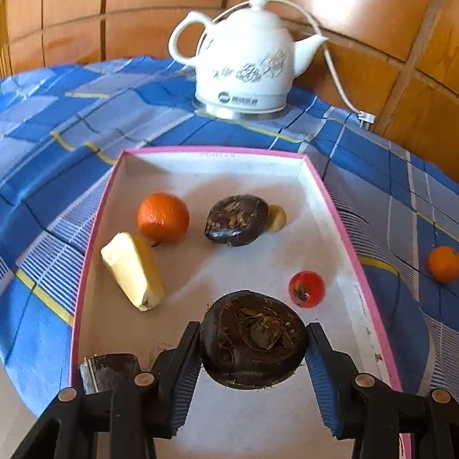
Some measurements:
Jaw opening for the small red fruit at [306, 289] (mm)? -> 26 millimeters
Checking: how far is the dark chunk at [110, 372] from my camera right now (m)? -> 0.109 meters
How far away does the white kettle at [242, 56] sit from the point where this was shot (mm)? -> 278 millimeters
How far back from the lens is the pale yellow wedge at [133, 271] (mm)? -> 147 millimeters
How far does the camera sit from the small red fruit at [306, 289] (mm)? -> 173 millimeters
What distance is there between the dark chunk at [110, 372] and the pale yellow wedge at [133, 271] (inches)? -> 2.4 inches
